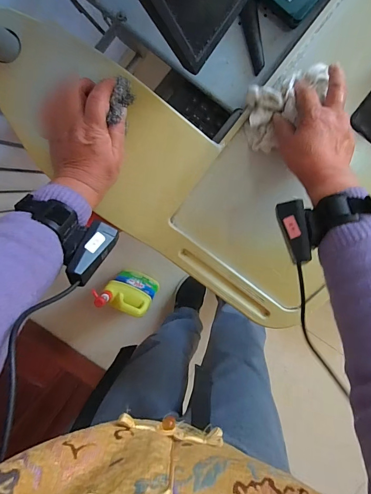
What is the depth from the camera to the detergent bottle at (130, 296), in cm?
100.9
